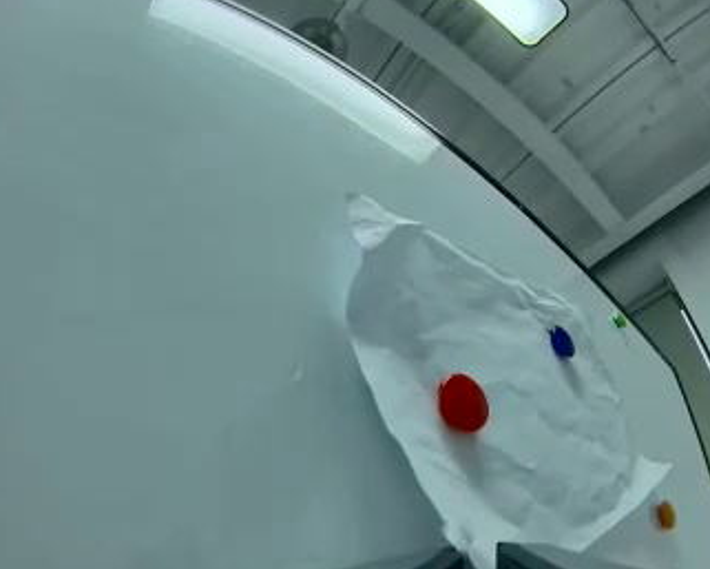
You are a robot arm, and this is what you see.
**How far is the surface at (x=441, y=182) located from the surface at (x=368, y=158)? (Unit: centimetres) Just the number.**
8.4

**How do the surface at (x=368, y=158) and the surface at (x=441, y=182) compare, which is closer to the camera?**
surface at (x=368, y=158)

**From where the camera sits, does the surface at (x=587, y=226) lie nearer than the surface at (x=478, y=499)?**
No.

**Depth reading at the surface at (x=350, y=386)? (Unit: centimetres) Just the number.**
13.7

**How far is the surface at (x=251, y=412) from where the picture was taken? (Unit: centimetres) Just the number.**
11.4

